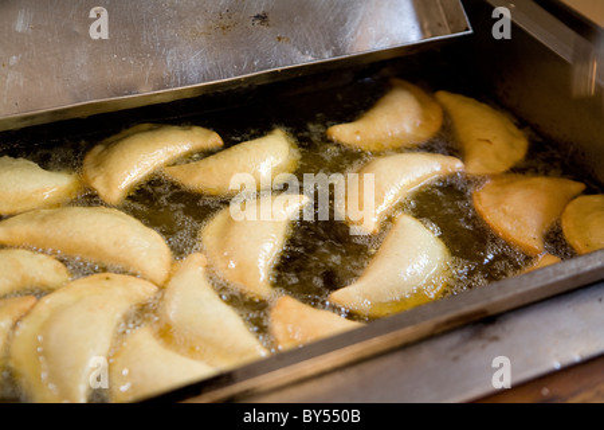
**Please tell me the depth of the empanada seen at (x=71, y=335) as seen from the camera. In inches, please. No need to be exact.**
28 inches from the camera.

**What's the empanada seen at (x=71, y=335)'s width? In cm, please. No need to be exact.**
That'd be about 7 centimetres.

